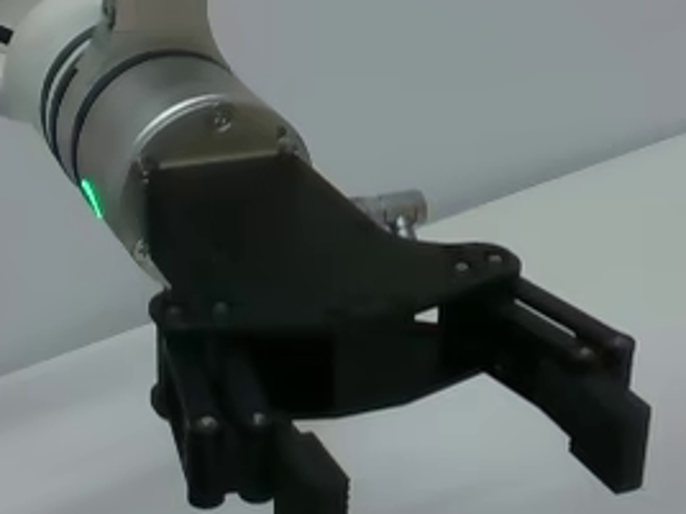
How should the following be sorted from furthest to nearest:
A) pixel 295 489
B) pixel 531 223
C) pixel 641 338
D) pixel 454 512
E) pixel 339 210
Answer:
pixel 531 223 > pixel 641 338 > pixel 454 512 > pixel 339 210 > pixel 295 489

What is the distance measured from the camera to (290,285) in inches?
14.11

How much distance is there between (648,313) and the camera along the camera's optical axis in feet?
2.25

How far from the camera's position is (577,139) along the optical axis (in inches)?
36.68

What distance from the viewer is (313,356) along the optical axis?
0.35 metres

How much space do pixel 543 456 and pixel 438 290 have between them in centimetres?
24.3

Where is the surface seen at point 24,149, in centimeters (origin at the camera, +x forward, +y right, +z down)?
(85.5, -17.6, -6.0)

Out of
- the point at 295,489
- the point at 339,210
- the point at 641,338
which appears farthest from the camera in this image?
the point at 641,338

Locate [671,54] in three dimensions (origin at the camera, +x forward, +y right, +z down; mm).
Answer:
(930, 198, -122)

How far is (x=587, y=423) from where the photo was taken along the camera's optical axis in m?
0.35

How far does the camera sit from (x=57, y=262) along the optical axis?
878mm

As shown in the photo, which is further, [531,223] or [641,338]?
[531,223]

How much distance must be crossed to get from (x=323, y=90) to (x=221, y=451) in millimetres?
579

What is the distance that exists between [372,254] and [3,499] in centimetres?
37.7

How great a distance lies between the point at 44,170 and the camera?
861mm

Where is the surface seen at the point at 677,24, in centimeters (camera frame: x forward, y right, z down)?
(92.6, 20.0, -14.0)

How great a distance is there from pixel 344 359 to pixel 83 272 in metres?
0.55

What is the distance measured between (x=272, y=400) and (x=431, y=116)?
576mm

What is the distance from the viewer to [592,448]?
34.6cm

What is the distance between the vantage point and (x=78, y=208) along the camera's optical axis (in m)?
0.87

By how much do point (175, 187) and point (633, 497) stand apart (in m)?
0.22

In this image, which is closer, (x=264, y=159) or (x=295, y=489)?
(x=295, y=489)
